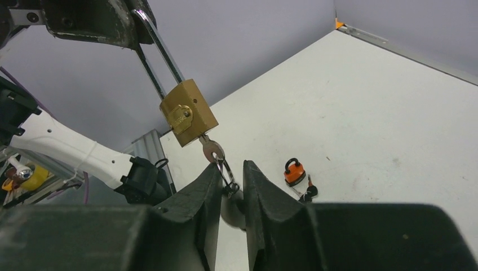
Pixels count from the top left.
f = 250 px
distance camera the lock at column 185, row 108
115 mm

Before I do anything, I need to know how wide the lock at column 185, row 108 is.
22 mm

